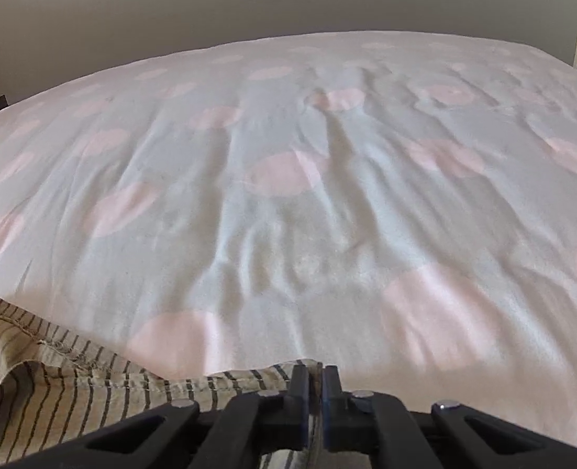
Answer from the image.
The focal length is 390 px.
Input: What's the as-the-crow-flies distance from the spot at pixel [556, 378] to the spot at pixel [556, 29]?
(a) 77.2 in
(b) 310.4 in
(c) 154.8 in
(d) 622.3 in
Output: a
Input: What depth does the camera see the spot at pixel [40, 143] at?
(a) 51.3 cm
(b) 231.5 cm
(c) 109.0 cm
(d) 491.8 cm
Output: a
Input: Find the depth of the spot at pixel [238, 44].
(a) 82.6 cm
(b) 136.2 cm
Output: a
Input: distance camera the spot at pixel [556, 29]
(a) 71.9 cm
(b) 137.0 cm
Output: b
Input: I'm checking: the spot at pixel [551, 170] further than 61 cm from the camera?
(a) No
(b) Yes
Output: a
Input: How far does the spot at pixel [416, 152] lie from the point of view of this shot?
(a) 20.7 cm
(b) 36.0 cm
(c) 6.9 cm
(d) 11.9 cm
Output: b
